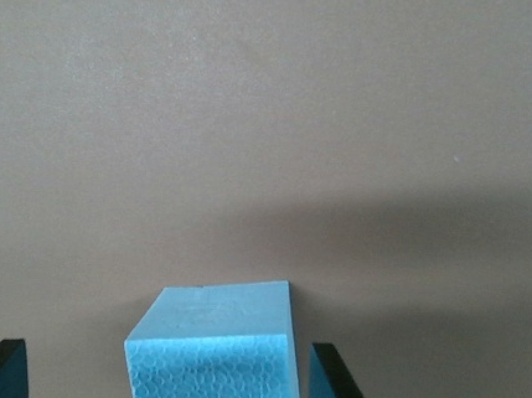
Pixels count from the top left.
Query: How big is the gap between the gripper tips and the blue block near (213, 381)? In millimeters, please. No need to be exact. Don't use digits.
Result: Seventeen millimetres
